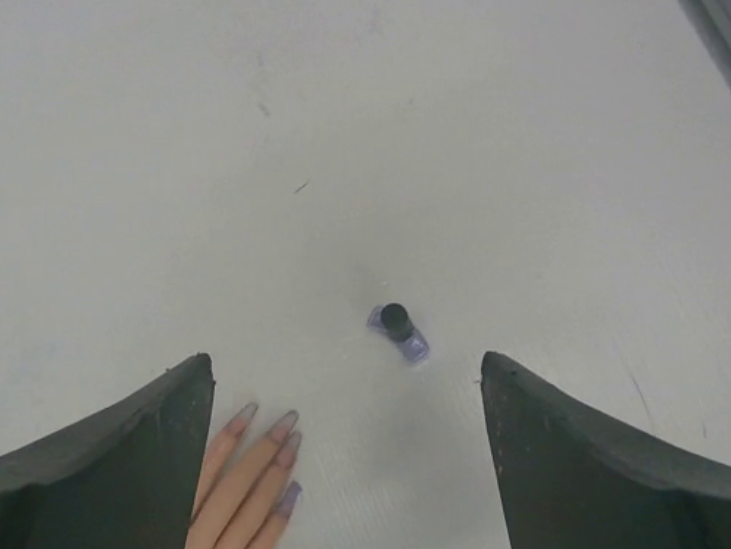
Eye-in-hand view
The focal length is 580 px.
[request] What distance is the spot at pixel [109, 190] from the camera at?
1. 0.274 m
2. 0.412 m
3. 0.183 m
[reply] 2. 0.412 m
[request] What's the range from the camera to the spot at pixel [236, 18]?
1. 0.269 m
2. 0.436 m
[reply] 2. 0.436 m
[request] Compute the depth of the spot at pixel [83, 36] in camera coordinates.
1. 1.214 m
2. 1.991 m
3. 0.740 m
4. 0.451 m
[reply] 4. 0.451 m
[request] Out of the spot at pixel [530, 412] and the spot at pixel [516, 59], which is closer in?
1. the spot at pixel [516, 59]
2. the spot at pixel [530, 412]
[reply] 2. the spot at pixel [530, 412]
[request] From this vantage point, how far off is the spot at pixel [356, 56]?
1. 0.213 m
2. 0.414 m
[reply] 2. 0.414 m
